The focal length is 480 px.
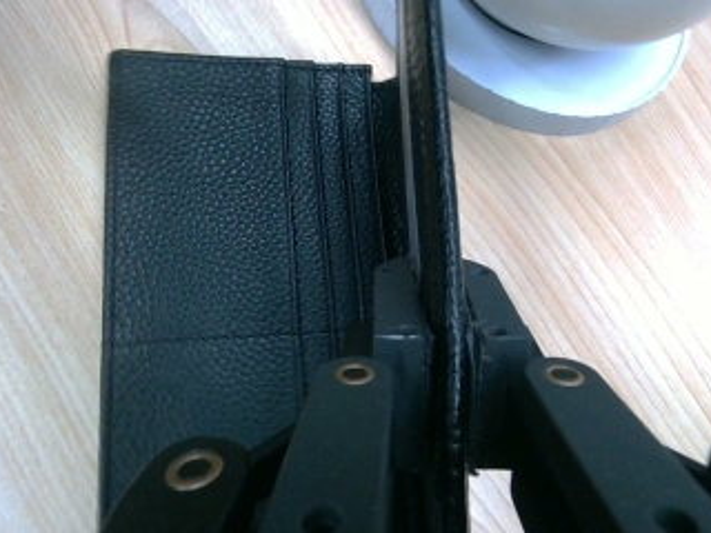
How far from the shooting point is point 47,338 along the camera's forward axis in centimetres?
14.4

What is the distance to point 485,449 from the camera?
7.7 centimetres

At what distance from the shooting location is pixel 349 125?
16.9cm

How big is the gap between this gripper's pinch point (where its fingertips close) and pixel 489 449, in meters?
0.04

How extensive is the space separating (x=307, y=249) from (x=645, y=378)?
0.14m

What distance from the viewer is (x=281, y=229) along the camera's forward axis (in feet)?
0.51

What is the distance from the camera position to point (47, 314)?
14.5 centimetres

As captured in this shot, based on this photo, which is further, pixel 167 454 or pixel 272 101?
pixel 272 101

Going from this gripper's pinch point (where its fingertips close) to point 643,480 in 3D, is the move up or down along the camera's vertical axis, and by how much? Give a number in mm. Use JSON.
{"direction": "down", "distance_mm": 17}

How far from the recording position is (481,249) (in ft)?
0.60

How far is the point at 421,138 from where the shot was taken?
8.8cm

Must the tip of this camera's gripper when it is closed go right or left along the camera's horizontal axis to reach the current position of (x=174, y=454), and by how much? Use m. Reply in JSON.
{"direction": "left", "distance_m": 0.039}

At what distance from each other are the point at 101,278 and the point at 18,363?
3.1cm

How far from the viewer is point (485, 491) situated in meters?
0.16

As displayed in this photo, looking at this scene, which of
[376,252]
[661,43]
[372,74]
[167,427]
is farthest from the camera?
[661,43]

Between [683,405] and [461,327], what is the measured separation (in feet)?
0.53

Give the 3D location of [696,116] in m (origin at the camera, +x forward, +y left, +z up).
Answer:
(0.226, -0.169, 0.074)

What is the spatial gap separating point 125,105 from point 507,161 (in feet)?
0.46

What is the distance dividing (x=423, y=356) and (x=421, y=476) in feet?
0.07

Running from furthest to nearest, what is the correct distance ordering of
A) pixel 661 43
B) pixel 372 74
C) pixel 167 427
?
pixel 661 43, pixel 372 74, pixel 167 427

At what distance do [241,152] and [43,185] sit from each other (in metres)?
0.06

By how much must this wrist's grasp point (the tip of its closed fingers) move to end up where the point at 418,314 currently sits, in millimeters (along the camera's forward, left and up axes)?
(-25, 6, -2)

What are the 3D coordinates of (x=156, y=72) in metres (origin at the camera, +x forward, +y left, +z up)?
(0.162, 0.065, 0.064)

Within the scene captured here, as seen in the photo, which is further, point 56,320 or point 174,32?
point 174,32

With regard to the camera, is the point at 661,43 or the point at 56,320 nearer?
the point at 56,320

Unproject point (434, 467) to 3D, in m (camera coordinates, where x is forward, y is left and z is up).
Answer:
(0.078, -0.013, -0.033)

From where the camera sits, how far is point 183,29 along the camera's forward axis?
7.00 inches
